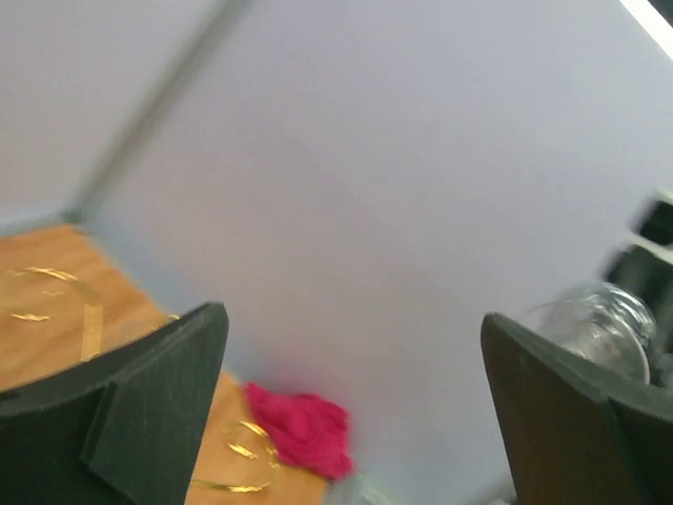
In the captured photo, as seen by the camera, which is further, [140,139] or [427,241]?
[140,139]

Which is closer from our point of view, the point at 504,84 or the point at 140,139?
the point at 504,84

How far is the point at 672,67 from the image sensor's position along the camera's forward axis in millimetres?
678

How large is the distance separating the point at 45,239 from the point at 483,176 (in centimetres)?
76.3

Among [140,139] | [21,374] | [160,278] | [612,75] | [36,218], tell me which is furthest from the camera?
[160,278]

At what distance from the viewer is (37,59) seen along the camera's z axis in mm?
567

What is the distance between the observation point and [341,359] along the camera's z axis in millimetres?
920

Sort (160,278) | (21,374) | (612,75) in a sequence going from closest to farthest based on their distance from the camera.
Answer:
1. (21,374)
2. (612,75)
3. (160,278)

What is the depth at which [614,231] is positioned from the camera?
75.0 centimetres

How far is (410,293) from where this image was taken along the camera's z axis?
854mm

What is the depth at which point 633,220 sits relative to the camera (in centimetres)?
74.0

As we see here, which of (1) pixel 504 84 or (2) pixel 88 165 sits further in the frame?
(2) pixel 88 165

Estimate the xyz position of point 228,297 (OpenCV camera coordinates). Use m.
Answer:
(-0.220, 0.092, 0.937)

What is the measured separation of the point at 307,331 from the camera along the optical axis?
92.0cm

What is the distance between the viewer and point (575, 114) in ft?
2.37

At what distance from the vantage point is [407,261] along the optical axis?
84.1cm

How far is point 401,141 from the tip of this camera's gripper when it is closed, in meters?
0.69

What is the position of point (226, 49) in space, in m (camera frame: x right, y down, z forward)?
(-0.196, -0.363, 0.821)

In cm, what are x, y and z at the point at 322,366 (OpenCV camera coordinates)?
(-2.8, 23.4, 93.2)

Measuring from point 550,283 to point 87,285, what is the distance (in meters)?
0.81

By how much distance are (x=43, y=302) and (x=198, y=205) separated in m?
0.32

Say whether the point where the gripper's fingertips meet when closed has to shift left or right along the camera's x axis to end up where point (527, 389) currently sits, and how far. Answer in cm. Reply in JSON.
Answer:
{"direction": "right", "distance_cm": 4.0}

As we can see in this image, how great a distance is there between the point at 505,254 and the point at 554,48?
34.3 cm

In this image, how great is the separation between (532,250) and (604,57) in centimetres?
32.7

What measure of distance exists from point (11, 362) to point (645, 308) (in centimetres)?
73.2

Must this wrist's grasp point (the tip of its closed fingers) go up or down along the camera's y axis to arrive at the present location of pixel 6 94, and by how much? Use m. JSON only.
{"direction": "up", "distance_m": 0.216}

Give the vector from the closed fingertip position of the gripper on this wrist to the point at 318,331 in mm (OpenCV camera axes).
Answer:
(-41, 140, 766)
